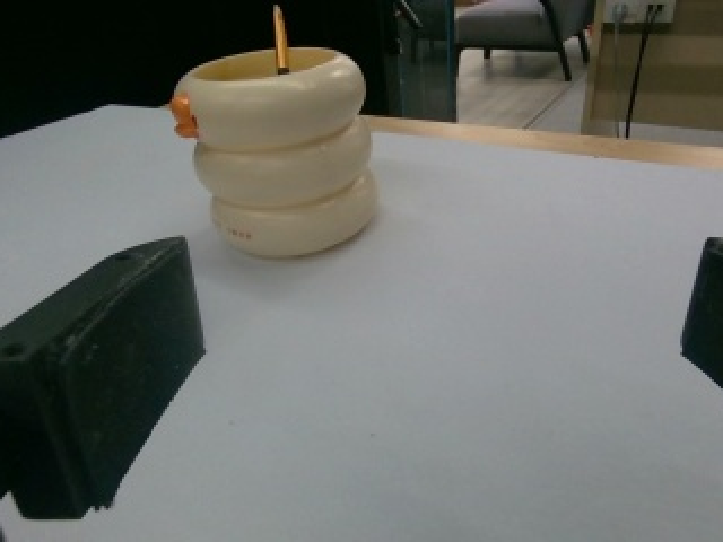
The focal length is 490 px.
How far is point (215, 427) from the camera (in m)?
0.187
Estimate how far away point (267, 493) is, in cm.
16.4
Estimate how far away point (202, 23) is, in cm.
128.4
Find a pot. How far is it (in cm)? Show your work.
Position in the image: (279, 147)
Edges: (195, 163), (370, 142)
Apparent size = sqrt((370 - 195)^2 + (163 - 142)^2) = 176 px
Actual size ≈ 9.5 cm
Depth = focal length * actual size / apparent size = 490 * 9.5 / 176 = 26.4 cm
